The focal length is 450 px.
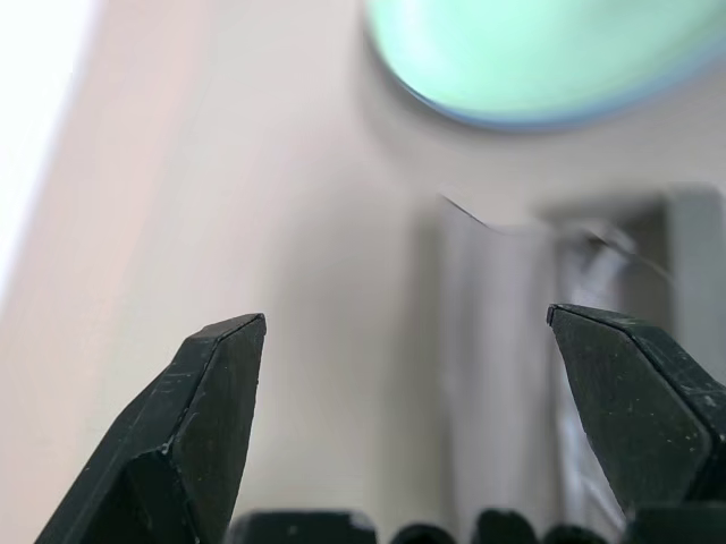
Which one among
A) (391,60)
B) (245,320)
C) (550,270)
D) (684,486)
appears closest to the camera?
(684,486)

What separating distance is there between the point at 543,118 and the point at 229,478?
19.3 cm

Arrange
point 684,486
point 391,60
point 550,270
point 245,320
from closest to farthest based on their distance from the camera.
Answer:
point 684,486, point 245,320, point 550,270, point 391,60

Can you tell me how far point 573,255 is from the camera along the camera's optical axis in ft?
0.603

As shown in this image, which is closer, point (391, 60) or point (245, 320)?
point (245, 320)

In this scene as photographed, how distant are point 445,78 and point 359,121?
0.177ft

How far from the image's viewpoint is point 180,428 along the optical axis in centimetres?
6.2

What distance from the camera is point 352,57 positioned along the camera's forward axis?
0.866ft

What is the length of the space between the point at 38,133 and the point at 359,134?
364 millimetres

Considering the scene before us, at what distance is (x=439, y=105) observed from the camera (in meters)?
0.222

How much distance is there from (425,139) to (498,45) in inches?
2.28

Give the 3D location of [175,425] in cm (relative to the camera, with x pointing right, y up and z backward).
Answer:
(-2.6, -2.1, -6.1)

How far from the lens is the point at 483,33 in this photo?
8.95 inches

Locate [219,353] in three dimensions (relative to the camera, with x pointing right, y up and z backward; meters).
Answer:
(-0.024, -0.013, -0.075)

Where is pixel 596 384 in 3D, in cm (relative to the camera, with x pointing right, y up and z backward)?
(4.5, -2.1, -8.6)

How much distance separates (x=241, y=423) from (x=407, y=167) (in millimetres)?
179

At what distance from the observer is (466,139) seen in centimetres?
22.2

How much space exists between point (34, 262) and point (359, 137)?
0.332 m

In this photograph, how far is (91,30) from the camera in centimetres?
41.7

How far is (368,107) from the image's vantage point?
0.253m

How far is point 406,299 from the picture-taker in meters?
0.221

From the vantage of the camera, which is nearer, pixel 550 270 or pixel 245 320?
pixel 245 320
